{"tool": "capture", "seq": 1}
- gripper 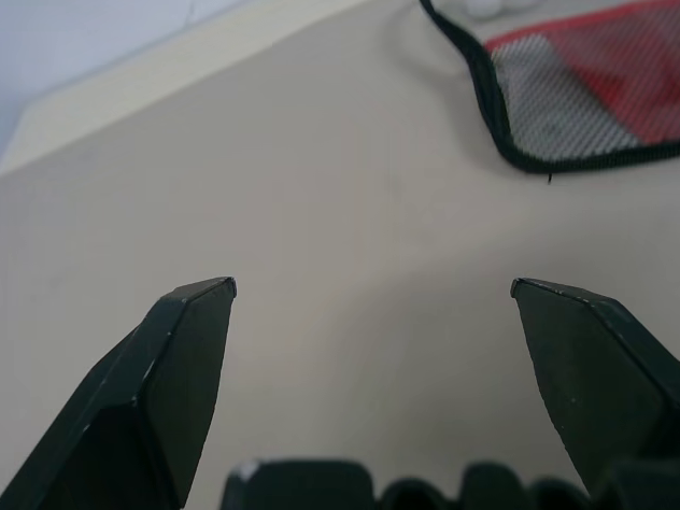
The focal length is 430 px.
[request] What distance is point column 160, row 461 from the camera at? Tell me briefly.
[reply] Maybe 63 millimeters.
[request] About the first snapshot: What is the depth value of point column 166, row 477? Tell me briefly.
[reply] 64 millimeters.
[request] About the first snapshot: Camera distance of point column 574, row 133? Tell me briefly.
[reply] About 206 millimeters.
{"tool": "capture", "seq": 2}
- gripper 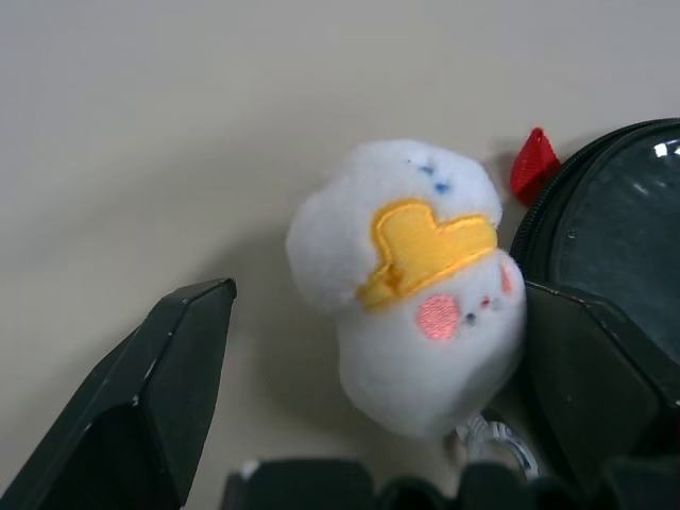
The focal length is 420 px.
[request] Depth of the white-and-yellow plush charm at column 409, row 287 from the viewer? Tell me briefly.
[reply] Estimated at 81 millimeters.
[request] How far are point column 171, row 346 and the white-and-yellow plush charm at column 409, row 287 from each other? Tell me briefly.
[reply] I'd say 43 millimeters.
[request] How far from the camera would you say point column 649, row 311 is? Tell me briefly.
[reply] The depth is 118 millimeters.
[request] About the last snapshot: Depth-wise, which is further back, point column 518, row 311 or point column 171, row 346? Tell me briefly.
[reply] Point column 518, row 311 is more distant.
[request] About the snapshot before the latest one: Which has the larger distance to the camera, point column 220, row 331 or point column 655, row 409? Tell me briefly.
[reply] Looks like point column 220, row 331.
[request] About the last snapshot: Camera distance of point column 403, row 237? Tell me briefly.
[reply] Roughly 82 millimeters from the viewpoint.
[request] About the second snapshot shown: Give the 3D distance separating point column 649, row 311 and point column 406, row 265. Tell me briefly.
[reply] Best guess: 84 millimeters.
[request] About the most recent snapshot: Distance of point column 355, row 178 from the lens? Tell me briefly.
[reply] Approximately 90 millimeters.
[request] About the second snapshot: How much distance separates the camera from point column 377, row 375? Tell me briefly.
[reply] Somewhere near 84 millimeters.
